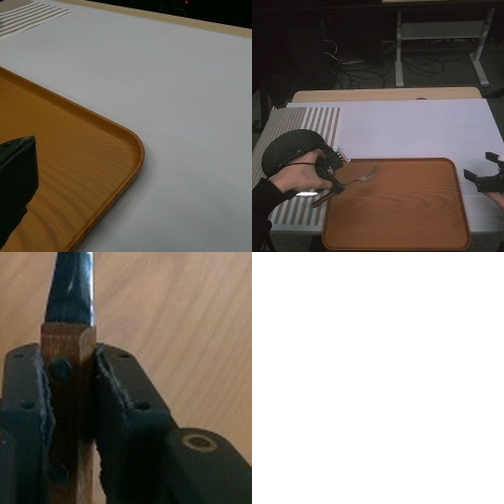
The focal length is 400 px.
1. What is the distance between the camera and the spot at pixel (123, 284)?
approx. 163 millimetres
2. Measure the wooden tray seen at (239, 271) to the spot at pixel (123, 284), straight line.
approx. 52 millimetres
3. Which object has the greater depth, the spot at pixel (163, 390) or the spot at pixel (17, 297)?
the spot at pixel (163, 390)
4. Find the distance between the spot at pixel (215, 384) and the camera.
approx. 187 millimetres
